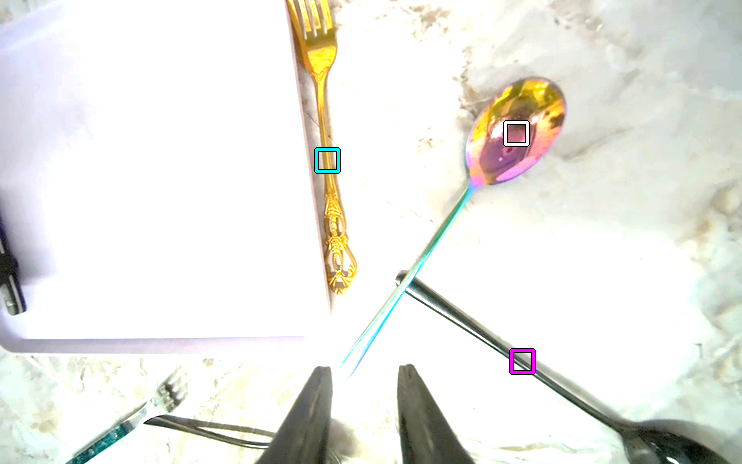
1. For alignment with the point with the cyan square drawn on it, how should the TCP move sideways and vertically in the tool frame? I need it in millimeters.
27 millimeters to the left; 50 millimeters up.
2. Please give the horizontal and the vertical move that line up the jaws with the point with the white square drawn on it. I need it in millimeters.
73 millimeters to the right; 70 millimeters up.
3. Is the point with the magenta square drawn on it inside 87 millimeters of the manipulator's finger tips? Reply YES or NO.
NO.
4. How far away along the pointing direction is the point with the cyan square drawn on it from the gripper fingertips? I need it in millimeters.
~110 millimeters.
